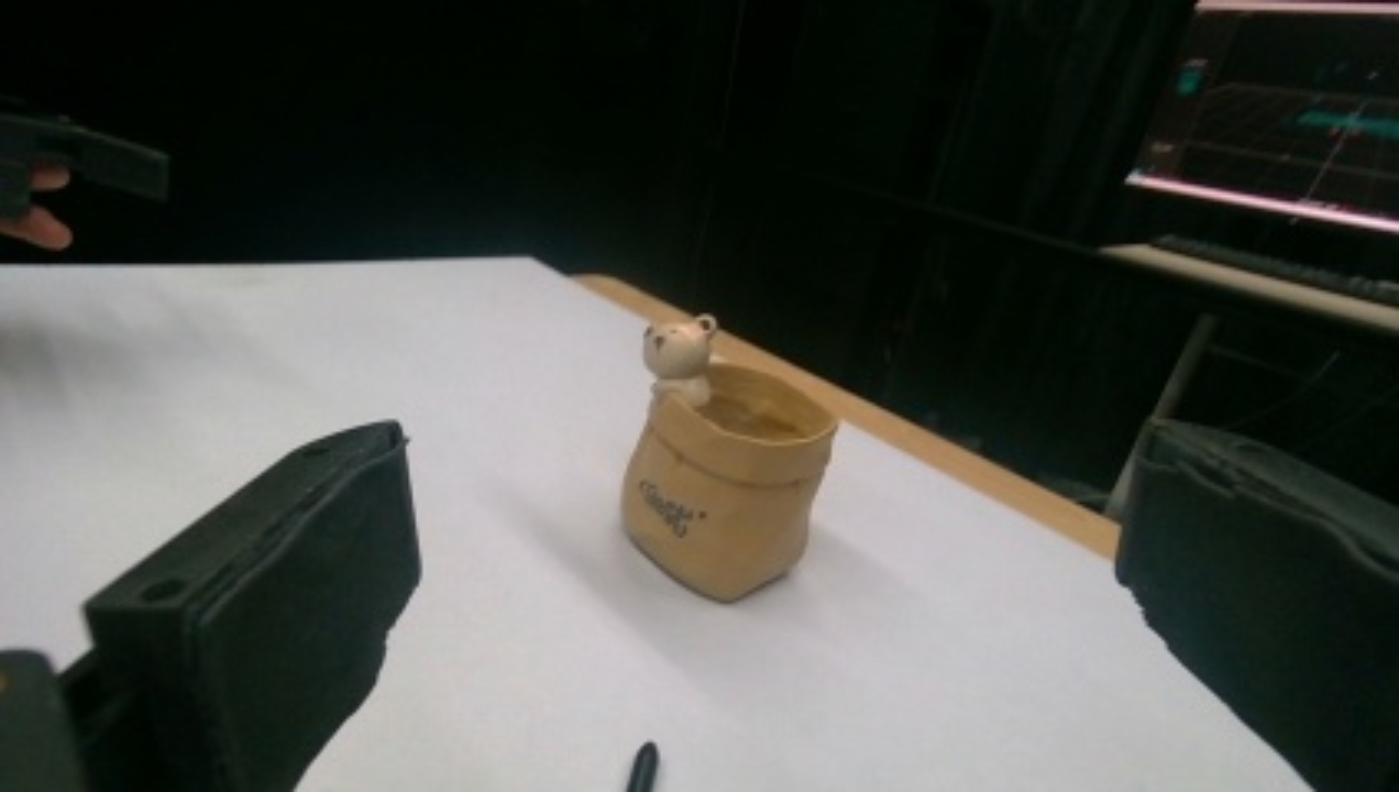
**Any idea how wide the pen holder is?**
Roughly 8.0 centimeters.

